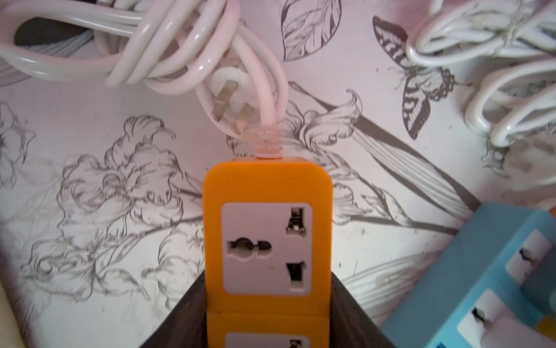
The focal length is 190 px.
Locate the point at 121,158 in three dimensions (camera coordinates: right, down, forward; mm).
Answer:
(-108, -8, 142)

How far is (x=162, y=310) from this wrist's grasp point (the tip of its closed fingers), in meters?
0.10

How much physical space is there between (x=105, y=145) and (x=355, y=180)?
0.19 m

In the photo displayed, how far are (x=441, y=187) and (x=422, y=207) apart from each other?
21 millimetres

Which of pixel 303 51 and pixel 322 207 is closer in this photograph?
pixel 322 207

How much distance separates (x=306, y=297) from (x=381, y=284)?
0.394 ft

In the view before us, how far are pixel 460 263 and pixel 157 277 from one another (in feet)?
0.72

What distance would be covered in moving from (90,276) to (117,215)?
0.04 meters

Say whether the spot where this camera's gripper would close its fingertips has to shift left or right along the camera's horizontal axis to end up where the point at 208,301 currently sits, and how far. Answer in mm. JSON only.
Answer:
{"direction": "left", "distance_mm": 22}

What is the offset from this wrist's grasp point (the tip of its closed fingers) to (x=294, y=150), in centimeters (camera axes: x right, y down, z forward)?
(1.9, -6.4, 5.4)

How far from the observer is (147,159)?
143mm

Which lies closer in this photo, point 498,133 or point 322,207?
point 322,207

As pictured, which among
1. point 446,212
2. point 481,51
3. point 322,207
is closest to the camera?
point 322,207

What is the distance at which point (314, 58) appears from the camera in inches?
5.93

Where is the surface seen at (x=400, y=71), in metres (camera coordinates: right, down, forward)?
(0.103, -0.073, 0.153)

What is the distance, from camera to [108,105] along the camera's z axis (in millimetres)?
142

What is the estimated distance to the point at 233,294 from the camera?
2.75 inches

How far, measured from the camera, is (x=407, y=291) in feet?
0.51

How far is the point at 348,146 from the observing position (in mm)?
152

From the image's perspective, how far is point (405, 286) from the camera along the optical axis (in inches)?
6.06

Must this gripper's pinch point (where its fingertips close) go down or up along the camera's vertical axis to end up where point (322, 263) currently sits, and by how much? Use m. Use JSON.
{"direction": "up", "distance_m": 0.020}

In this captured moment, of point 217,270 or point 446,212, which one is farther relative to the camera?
point 446,212

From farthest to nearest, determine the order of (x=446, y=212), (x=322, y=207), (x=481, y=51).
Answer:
(x=446, y=212) > (x=481, y=51) > (x=322, y=207)

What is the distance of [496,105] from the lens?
0.487ft

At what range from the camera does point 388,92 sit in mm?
153

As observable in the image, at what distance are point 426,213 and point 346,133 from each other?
0.289ft

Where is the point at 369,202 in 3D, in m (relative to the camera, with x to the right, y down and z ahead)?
(0.079, 0.024, 0.153)
